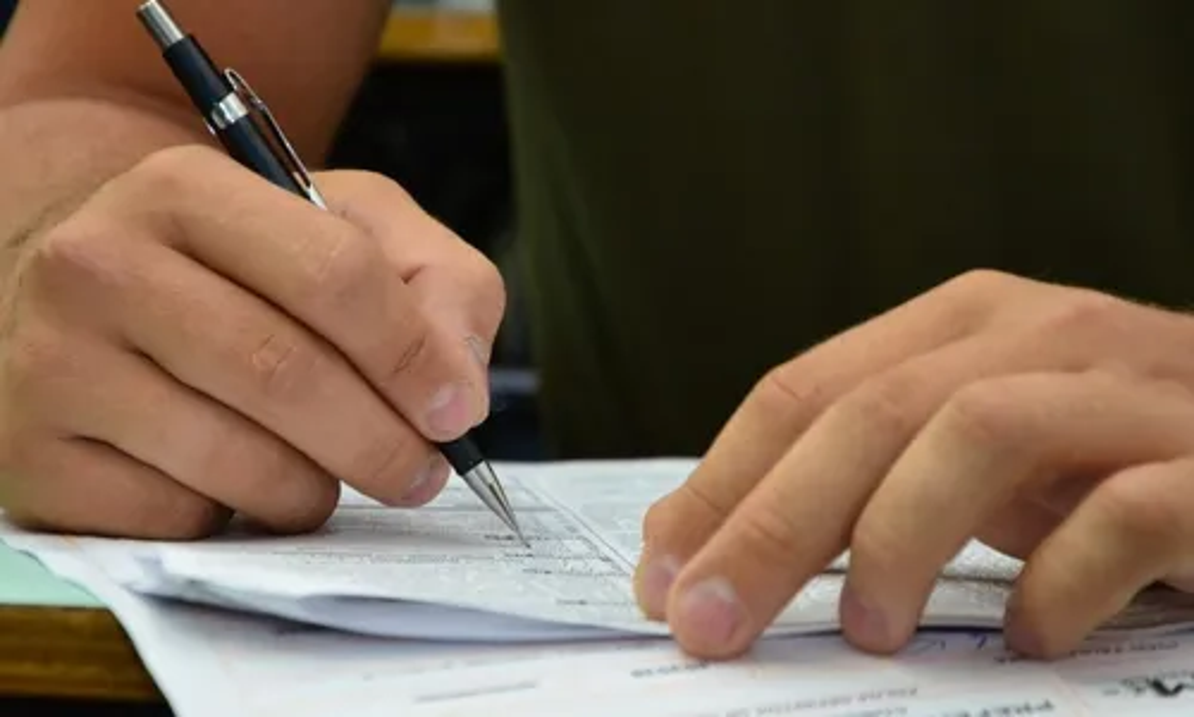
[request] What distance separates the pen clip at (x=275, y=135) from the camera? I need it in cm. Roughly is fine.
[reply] About 55 centimetres.
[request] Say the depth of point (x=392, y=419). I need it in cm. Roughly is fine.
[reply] Somewhere near 52 centimetres.
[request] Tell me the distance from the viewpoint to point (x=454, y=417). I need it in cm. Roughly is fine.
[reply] About 52 centimetres.
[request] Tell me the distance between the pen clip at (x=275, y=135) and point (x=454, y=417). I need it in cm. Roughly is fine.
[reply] ~8 centimetres
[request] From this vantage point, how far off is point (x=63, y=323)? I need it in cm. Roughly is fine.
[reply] 52 centimetres or so.
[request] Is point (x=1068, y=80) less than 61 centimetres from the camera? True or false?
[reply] False
